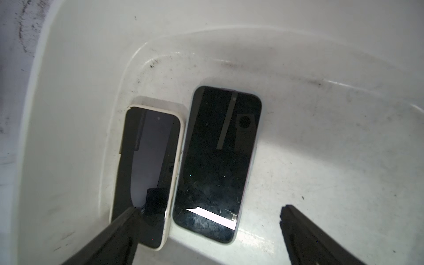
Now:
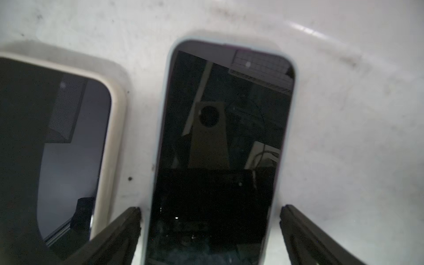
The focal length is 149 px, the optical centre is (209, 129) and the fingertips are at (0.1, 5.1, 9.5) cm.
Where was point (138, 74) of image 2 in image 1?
[184, 105]
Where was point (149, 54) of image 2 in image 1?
[190, 93]
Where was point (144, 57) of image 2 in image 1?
[187, 95]
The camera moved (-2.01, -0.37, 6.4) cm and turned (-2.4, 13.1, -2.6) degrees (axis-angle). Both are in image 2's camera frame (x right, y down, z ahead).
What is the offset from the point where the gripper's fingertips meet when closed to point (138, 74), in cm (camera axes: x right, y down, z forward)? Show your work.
In image 1: (184, 105)
Lens distortion: small, but non-square pixels can throw off triangulation
Depth by eye ≈ 8.8 cm
Right of the camera ≈ -4.2 cm
Down from the camera ≈ -3.0 cm
From the fingertips = (right, down, depth) − fingertips = (-4.2, -3.0, 8.8) − (0.1, 5.1, 9.5) = (-4.3, -8.1, -0.7) cm
Is that point where the fingertips would close? no
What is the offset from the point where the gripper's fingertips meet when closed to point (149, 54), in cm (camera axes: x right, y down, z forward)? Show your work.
In image 1: (190, 93)
Lens distortion: small
Corrected for the turn = (190, 93) rotated by (2.4, -13.1, 2.6) degrees = (155, 82)
Shift in y = 82 − 54 = 28 px
Pixels from centre = 82 − 129 = -47 px
Depth = (focal length × move down − pixels from centre × move ahead) / shift = (149 × (-0.37) − (-47) × 6.4) / 28 = (-55.13 − (-300.8)) / 28 = 245.67 / 28 = 8.8 cm
Right of the camera ≈ -3.5 cm
Down from the camera ≈ -4.2 cm
From the fingertips = (right, down, depth) − fingertips = (-3.5, -4.2, 8.8) − (0.1, 5.1, 9.5) = (-3.6, -9.3, -0.7) cm
Is that point where the fingertips would close? no
